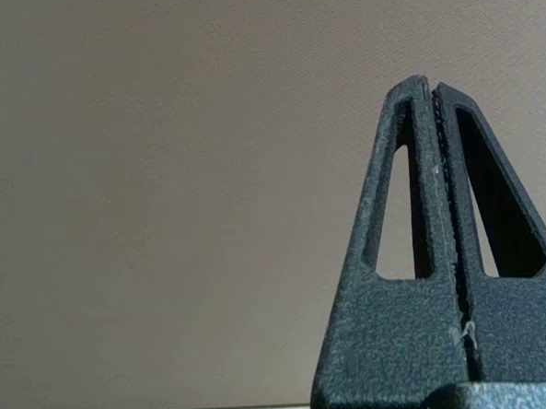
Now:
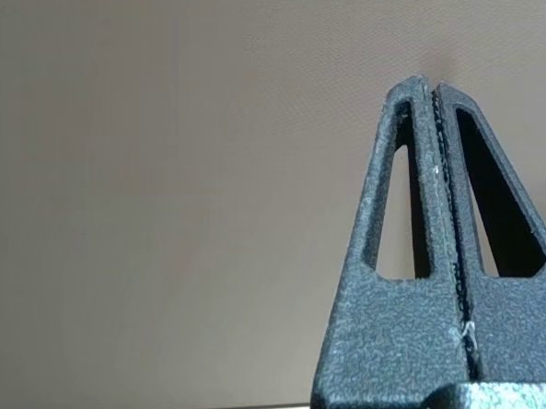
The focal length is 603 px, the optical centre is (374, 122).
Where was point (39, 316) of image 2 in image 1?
[153, 307]
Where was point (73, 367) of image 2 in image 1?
[172, 359]
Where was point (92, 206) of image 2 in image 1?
[242, 197]
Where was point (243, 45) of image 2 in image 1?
[442, 38]
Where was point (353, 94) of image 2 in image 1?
[535, 90]
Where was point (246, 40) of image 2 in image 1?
[446, 33]
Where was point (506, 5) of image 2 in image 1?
out of view
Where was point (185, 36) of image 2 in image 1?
[387, 27]
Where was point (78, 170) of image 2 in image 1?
[239, 160]
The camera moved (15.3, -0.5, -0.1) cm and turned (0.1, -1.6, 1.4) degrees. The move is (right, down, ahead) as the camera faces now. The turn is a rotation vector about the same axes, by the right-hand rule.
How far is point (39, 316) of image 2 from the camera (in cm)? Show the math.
Same point in image 1: (153, 307)
Lens distortion: small
Without the rotation = (153, 307) rotated by (-0.1, 1.6, -1.4) degrees = (176, 311)
Disparity in x = 176 - 39 = 137 px
Pixels from centre = 176 - 374 = -198 px
Depth = (focal length × move right - pixels from centre × move ahead) / disparity = (603 × 15.3 - (-198) × (-0.1)) / 137 = (9225.9 - 19.8) / 137 = 9206.1 / 137 = 67.2 cm
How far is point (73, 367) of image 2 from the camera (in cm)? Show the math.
Same point in image 1: (172, 359)
Lens distortion: small
Without the rotation = (172, 359) rotated by (-0.1, 1.6, -1.4) degrees = (196, 363)
Disparity in x = 196 - 73 = 123 px
Pixels from centre = 196 - 374 = -178 px
Depth = (focal length × move right - pixels from centre × move ahead) / disparity = (603 × 15.3 - (-178) × (-0.1)) / 123 = (9225.9 - 17.8) / 123 = 9208.1 / 123 = 74.9 cm
